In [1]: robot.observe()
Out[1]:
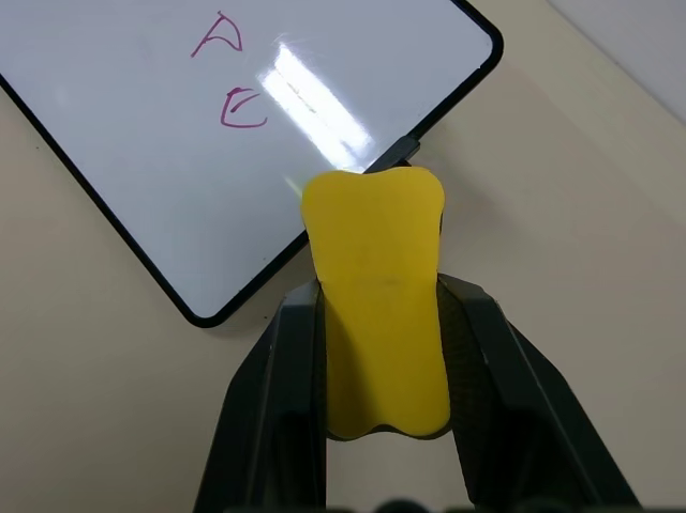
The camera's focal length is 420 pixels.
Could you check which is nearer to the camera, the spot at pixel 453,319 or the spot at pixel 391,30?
the spot at pixel 453,319
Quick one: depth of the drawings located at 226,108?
20.8 cm
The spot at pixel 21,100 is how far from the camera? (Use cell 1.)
22.0 cm
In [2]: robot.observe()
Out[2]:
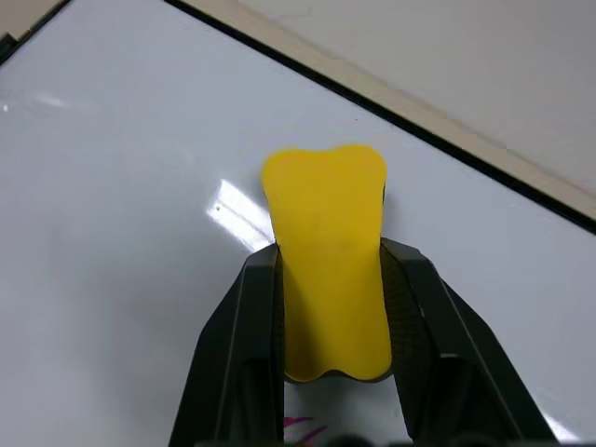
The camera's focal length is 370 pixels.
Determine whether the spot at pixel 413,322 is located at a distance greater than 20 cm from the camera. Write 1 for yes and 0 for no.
0
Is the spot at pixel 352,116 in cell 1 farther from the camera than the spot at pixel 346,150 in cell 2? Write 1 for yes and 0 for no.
1
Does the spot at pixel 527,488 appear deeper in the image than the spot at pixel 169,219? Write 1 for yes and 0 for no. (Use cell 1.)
0
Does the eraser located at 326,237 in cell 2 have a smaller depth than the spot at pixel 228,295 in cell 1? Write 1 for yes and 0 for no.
1
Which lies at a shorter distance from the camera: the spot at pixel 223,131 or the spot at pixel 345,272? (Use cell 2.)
the spot at pixel 345,272
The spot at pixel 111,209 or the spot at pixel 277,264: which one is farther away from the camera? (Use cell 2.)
the spot at pixel 111,209
